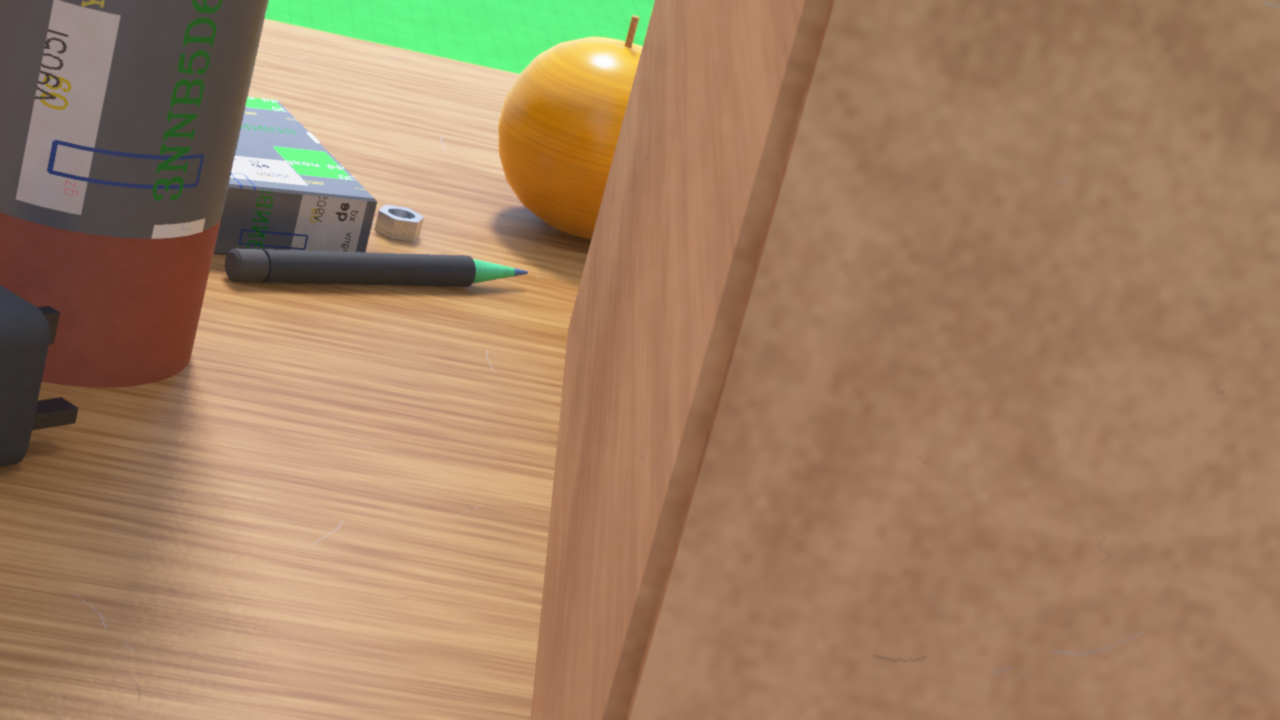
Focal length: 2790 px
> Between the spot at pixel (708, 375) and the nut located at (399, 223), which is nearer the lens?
spot at pixel (708, 375)
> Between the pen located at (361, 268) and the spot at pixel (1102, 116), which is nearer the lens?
spot at pixel (1102, 116)
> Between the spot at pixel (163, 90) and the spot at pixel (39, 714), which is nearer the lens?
spot at pixel (39, 714)
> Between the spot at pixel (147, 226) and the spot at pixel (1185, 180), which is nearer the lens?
spot at pixel (1185, 180)
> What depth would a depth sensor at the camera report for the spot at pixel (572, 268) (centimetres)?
87.9
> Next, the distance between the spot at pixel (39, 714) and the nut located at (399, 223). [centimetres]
34.5
